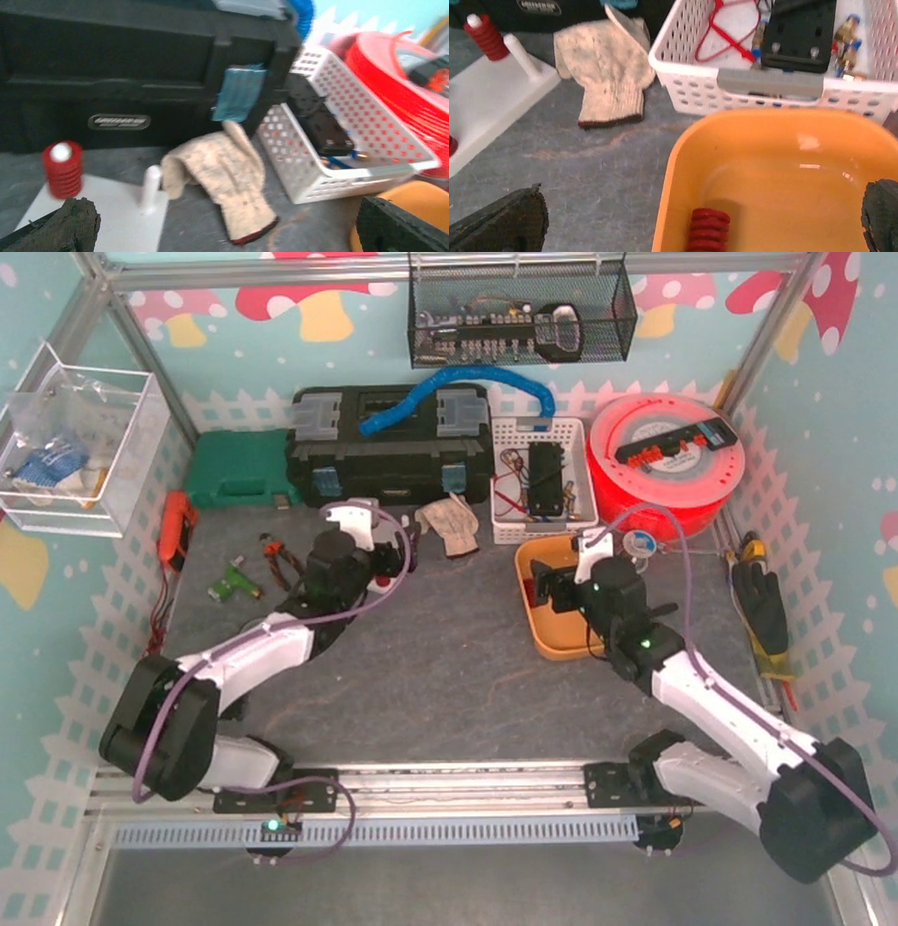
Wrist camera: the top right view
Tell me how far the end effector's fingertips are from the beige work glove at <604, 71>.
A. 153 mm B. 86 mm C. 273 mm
C
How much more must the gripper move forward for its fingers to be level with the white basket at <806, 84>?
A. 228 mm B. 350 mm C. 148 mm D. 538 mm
C
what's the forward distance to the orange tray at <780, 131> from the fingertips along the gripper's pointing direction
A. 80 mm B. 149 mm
B
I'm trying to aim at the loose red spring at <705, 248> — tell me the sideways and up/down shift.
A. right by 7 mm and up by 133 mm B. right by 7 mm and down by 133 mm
B
